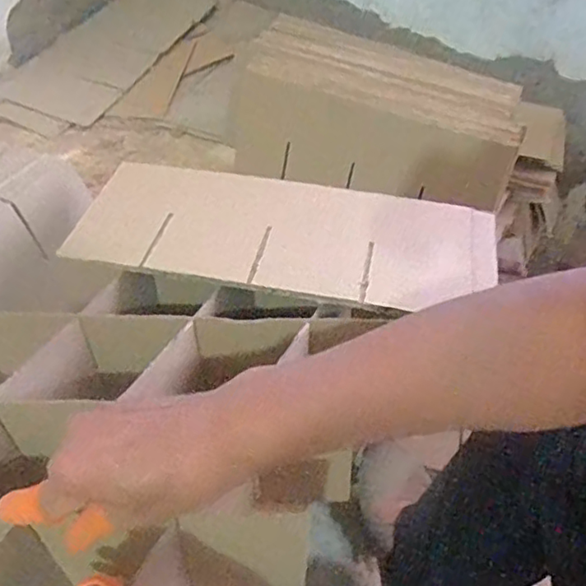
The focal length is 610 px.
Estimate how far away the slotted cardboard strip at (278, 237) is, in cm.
50.1
